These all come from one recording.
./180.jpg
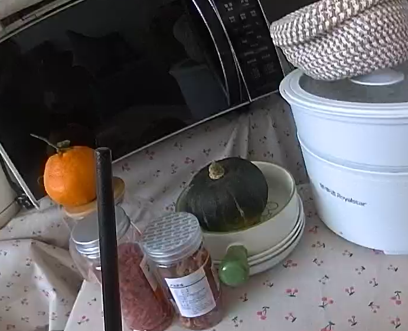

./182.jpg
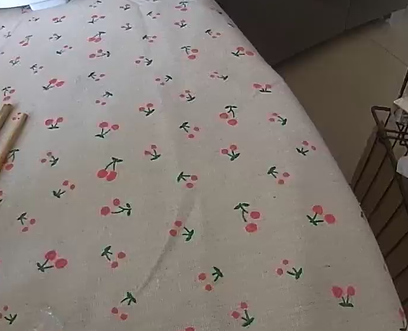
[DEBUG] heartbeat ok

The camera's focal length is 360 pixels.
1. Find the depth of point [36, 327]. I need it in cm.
15.6 cm
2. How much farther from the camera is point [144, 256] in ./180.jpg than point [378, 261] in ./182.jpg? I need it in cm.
16.1 cm
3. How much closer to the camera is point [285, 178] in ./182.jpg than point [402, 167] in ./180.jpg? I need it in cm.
10.9 cm
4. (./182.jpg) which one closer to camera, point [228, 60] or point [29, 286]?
point [29, 286]
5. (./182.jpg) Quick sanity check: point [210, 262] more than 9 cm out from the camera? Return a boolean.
true
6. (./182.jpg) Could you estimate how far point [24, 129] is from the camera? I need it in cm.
24.1 cm
